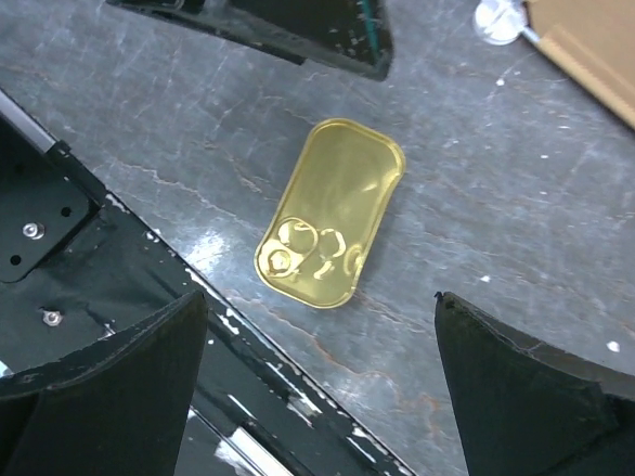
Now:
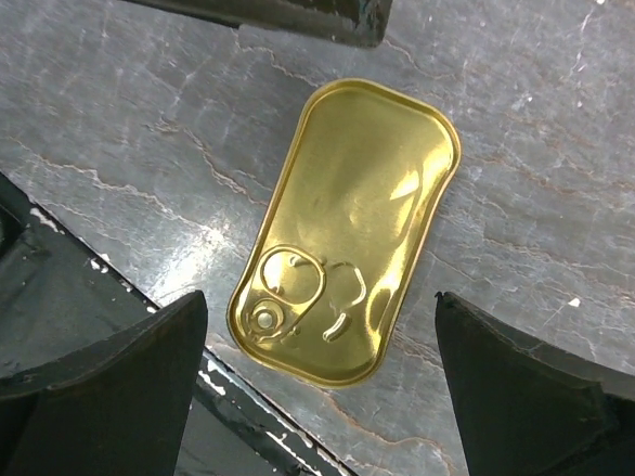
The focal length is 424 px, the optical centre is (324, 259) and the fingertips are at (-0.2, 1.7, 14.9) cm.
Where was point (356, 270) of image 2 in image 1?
[338, 234]
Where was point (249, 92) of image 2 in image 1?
[267, 125]
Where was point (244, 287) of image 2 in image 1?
[266, 241]
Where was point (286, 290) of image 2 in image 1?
[293, 244]
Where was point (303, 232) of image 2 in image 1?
[306, 209]
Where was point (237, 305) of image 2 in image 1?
[261, 253]
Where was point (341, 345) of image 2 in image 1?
[326, 282]
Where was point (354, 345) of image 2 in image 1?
[335, 283]
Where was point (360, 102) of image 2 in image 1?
[345, 132]
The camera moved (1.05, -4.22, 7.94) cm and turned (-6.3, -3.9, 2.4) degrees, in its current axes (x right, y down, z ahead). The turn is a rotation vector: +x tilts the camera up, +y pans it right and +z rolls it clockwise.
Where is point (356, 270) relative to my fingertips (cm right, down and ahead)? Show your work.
Match in image 1: (338, 234)
Lens distortion: small
With the camera's turn undone = (338, 234) rotated by (6.3, 3.9, -2.4) degrees = (365, 185)
Shift in y = 185 - 270 = -85 px
Pixels from centre = 185 - 259 = -74 px
Depth = (focal length × move down - pixels from centre × move ahead) / shift = (424 × (-4.22) - (-74) × 7.94) / (-85) = (-1789.28 - (-587.56)) / (-85) = -1201.72 / (-85) = 14.1 cm
Right of the camera = (x - centre x) × depth / focal length = (356 - 324) × 14.1 / 424 = 1.1 cm
Down from the camera = (y - centre y) × depth / focal length = (270 - 259) × 14.1 / 424 = 0.4 cm
From the fingertips = (right, down, depth) - fingertips = (1.1, 0.4, 14.1) - (-0.2, 1.7, 14.9) = (1.3, -1.3, -0.8) cm
Between the fingers? maybe
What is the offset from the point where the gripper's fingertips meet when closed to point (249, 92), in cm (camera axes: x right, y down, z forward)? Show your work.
Match in image 1: (267, 125)
Lens distortion: small
With the camera's turn undone = (267, 125) rotated by (6.3, 3.9, -2.4) degrees = (288, 75)
Shift in x = 288 - 249 = 39 px
Pixels from centre = 288 - 324 = -36 px
Depth = (focal length × move right - pixels from centre × move ahead) / shift = (424 × 1.05 - (-36) × 7.94) / 39 = (445.2 - (-285.84)) / 39 = 731.04 / 39 = 18.7 cm
Right of the camera = (x - centre x) × depth / focal length = (249 - 324) × 18.7 / 424 = -3.3 cm
Down from the camera = (y - centre y) × depth / focal length = (92 - 259) × 18.7 / 424 = -7.4 cm
From the fingertips = (right, down, depth) - fingertips = (-3.3, -7.4, 18.7) - (-0.2, 1.7, 14.9) = (-3.1, -9.1, 3.8) cm
Between the fingers? no
